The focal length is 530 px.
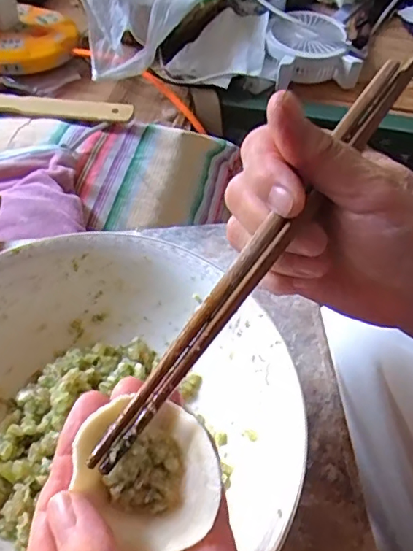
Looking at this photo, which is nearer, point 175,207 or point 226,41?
point 175,207

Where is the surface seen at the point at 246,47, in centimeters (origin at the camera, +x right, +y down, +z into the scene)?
(5.3, -30.6, 72.2)

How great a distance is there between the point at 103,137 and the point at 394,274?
419 millimetres

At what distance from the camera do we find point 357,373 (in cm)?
44.8

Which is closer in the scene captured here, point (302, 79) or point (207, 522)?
point (207, 522)

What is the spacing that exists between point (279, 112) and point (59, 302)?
0.616 feet

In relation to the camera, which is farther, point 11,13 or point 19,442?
point 11,13

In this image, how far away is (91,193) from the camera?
524 millimetres

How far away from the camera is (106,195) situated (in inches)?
20.75

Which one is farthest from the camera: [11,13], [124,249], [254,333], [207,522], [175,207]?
[11,13]

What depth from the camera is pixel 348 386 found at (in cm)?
45.8

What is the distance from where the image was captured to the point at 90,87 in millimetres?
709

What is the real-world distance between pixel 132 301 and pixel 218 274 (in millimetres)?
65

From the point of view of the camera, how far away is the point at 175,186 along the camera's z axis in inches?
22.16

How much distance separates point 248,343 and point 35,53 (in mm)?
575

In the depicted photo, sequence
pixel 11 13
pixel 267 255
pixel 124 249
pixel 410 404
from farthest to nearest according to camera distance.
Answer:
pixel 11 13
pixel 410 404
pixel 124 249
pixel 267 255

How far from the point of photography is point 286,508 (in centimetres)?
21.8

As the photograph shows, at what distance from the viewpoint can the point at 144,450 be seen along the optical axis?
0.182 metres

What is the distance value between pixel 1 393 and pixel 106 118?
0.360 m

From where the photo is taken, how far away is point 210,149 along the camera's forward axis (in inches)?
24.82

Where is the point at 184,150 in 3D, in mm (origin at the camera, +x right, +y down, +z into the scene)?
(-25, -139, 595)

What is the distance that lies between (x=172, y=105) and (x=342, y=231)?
52.5 centimetres

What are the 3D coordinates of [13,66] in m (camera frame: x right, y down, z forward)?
(-0.248, -0.269, 0.682)
